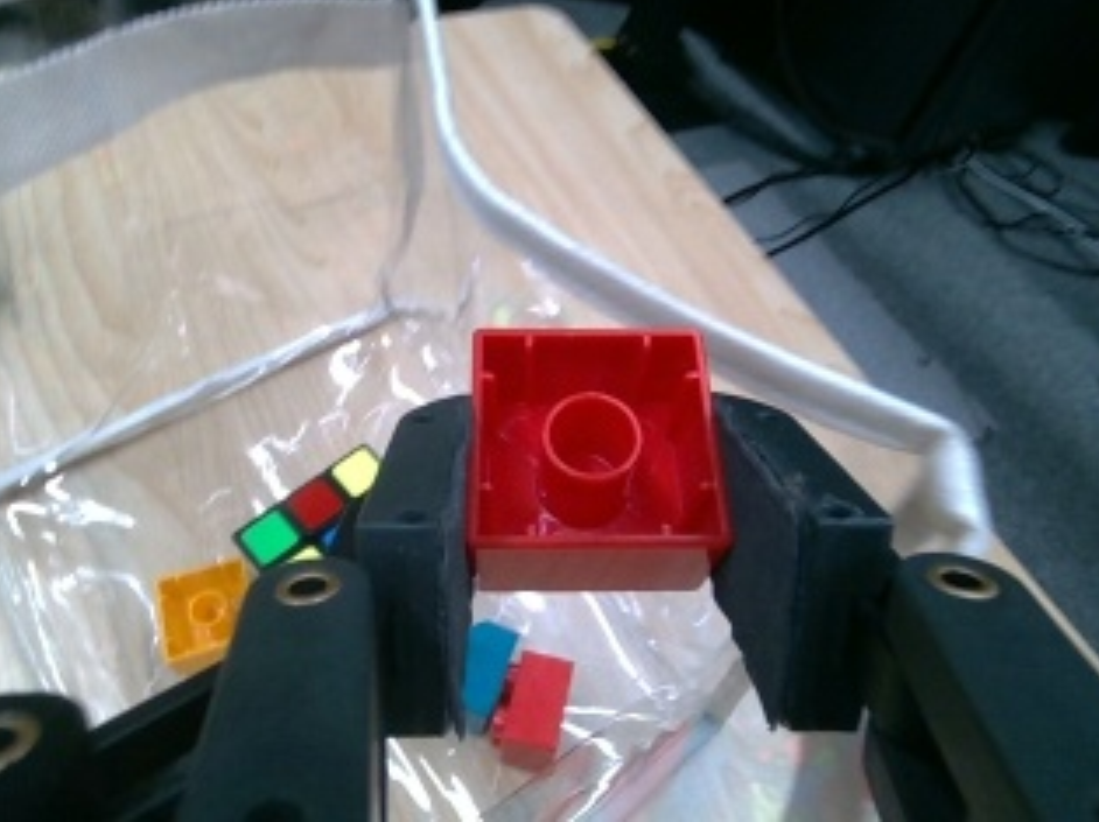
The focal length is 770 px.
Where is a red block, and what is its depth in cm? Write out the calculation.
Pixel: (596, 512)
Opposite edges: (600, 330), (600, 589)
Span in the image = 589 − 330 = 259 px
True span ≈ 3.6 cm
Distance from the camera = focal length × true span / span in the image = 770 × 3.6 / 259 = 10.7 cm
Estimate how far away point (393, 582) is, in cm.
7.2
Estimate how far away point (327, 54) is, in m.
0.247
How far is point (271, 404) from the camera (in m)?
0.343
